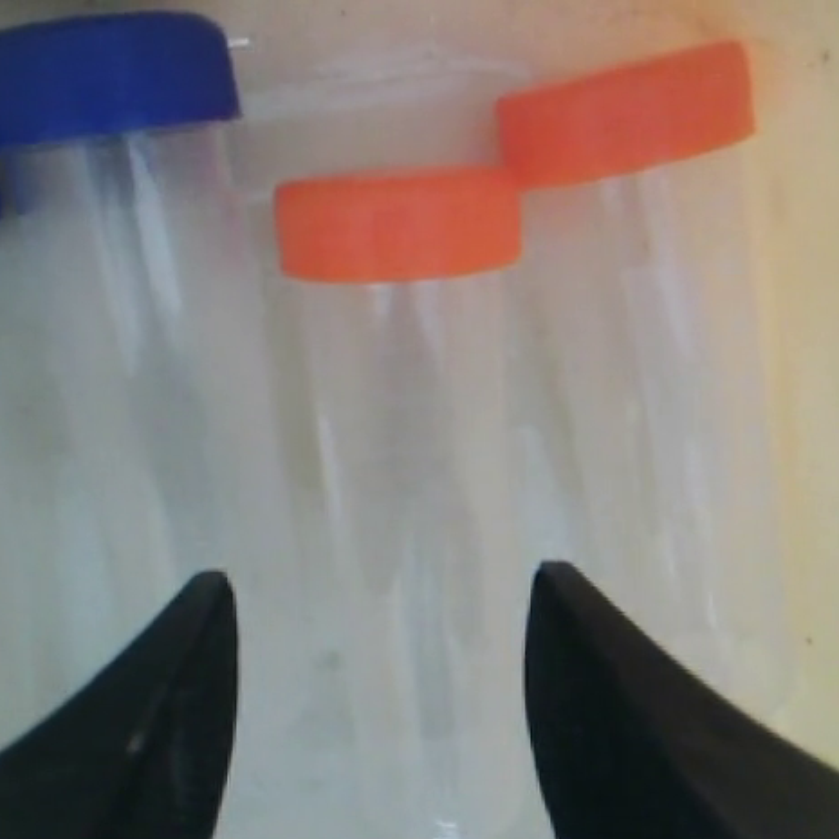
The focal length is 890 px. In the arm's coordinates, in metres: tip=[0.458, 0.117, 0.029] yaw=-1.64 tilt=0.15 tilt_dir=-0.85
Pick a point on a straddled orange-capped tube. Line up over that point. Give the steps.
Straddled orange-capped tube: pixel (399, 224)
Spot straight below the gripper: (356, 534)
Error right in the image ≈ 0.004 m
Error up in the image ≈ 0.052 m
Image right, in the arm's axes = (cos(yaw), sin(yaw)) = (cos(-1.64), sin(-1.64)) = (-0.069, -0.998)
Image up, in the arm's axes = (-sin(yaw), cos(yaw)) = (0.998, -0.069)
Move = error right * image right + error up * image up = 0.004 * (-0.069, -0.998) + 0.052 * (0.998, -0.069) = (0.052, -0.008) m
Target = tip + move = (0.458, 0.117) + (0.052, -0.008) = (0.510, 0.109) m
Distance to move = sqrt(0.052^2 + (-0.008)^2) = 0.053 m
Already lined up (within 0.02 m)? 0.053 >= 0.02, so no
